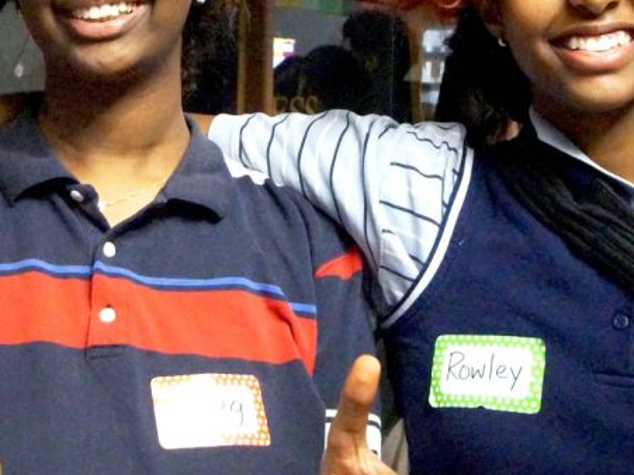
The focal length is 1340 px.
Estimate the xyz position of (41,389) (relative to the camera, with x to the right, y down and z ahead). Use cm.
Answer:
(-26, 15, 126)

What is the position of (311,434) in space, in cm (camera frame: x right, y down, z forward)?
(-1, 20, 134)

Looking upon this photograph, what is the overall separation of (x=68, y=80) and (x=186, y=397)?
1.23ft

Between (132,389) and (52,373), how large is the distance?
79mm

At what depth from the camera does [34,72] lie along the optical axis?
3.03m

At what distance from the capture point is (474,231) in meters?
1.41

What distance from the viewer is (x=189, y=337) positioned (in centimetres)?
131

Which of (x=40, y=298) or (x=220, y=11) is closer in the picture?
(x=40, y=298)

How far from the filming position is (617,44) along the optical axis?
1.37 m

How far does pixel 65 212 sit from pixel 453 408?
1.44ft

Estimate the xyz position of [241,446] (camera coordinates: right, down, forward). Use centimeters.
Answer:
(-7, 20, 130)

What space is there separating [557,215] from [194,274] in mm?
368

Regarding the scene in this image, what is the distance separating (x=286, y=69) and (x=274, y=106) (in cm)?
13

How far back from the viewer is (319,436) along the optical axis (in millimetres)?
1345

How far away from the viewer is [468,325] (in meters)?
1.37

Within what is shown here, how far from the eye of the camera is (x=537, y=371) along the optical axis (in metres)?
1.34

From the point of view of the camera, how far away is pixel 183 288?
1.33 metres

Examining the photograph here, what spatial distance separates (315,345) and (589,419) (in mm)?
271

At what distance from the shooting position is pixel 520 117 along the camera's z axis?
1546mm

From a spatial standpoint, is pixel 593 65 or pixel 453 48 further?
pixel 453 48

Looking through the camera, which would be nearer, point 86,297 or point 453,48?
point 86,297
